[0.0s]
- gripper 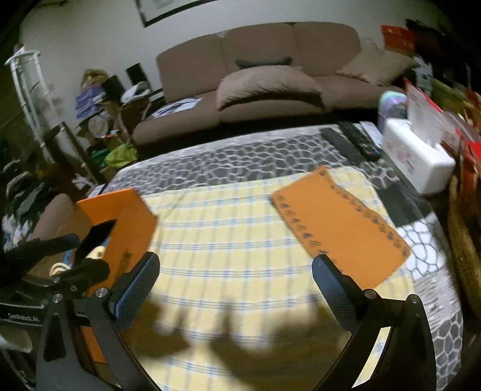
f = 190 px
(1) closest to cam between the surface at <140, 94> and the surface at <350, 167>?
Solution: The surface at <350, 167>.
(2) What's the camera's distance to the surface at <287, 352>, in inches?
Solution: 5.9 in.
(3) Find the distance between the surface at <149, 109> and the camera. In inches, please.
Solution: 45.2 in.
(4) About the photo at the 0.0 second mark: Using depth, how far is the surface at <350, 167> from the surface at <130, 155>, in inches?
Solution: 54.1 in.
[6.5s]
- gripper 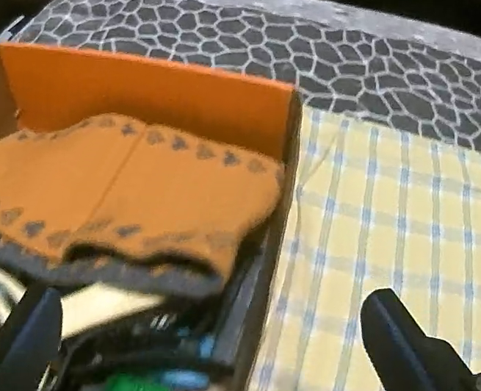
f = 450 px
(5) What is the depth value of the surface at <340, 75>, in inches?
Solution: 17.1 in.
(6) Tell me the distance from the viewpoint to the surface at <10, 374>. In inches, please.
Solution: 3.1 in.
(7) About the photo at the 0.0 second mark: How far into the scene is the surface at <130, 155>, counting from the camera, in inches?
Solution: 47.2 in.
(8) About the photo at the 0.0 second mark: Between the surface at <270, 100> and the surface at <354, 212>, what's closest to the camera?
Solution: The surface at <354, 212>.
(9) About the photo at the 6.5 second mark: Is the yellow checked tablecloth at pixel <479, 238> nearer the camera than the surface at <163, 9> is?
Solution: Yes.
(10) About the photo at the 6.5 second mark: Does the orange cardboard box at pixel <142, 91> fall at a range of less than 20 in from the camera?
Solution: Yes.
